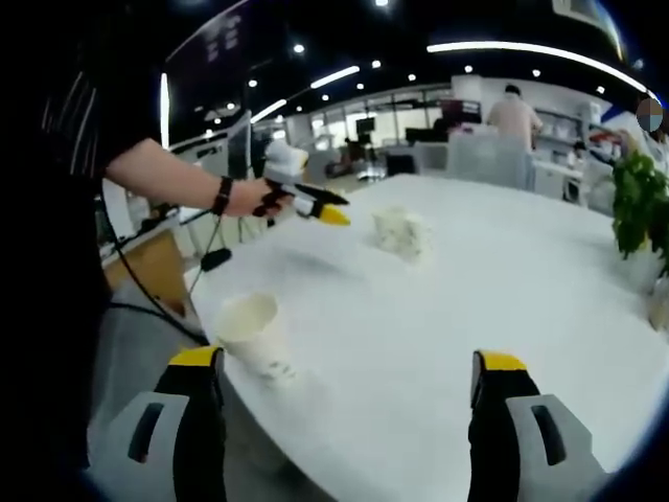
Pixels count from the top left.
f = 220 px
Operator: Give the depth of point (367,294) relative to the camera. Measure in millimetres. Number only.
Robot: 355
Operator: checking depth order, point (435,109) or point (304,184) nearer the camera?
Robot: point (304,184)
Operator: Can you tell how far point (361,123) is from the camera (millimetres)? Number only.
Robot: 4121
